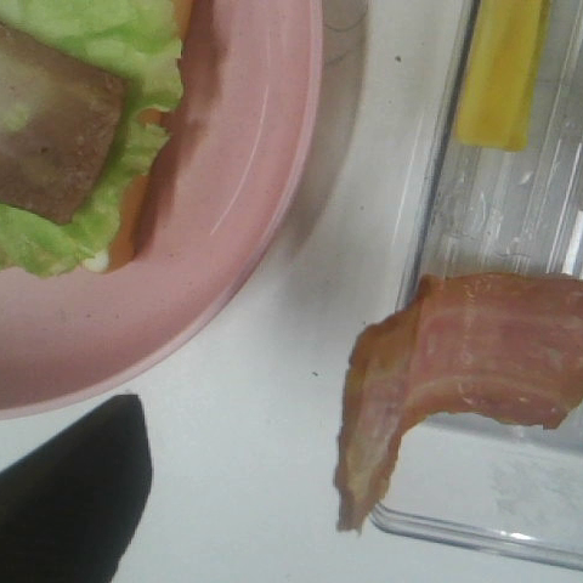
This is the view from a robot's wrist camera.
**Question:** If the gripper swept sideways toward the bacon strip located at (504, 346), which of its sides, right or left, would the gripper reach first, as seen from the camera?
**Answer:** left

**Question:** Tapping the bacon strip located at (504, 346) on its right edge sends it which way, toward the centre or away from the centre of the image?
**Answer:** toward the centre

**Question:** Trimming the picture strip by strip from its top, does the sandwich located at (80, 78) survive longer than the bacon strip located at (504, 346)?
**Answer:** no

